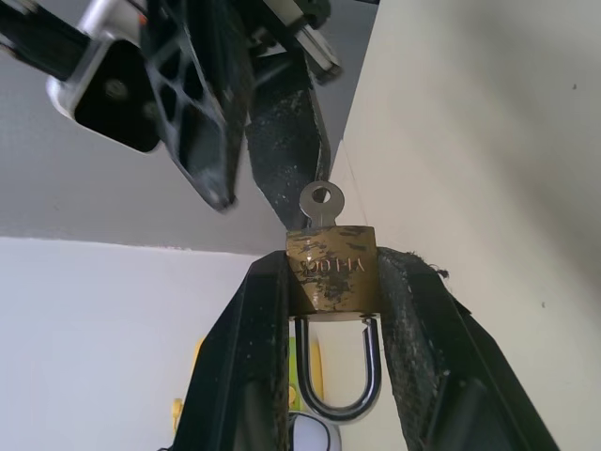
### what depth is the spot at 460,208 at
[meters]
Approx. 0.269 m

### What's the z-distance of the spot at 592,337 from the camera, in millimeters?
Approx. 164 mm

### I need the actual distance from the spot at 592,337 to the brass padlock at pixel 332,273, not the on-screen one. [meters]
Approx. 0.149 m

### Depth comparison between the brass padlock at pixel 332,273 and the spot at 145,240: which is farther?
The spot at 145,240

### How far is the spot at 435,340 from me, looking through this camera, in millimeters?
Approx. 62 mm

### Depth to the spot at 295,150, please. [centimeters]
Approx. 11.5 cm

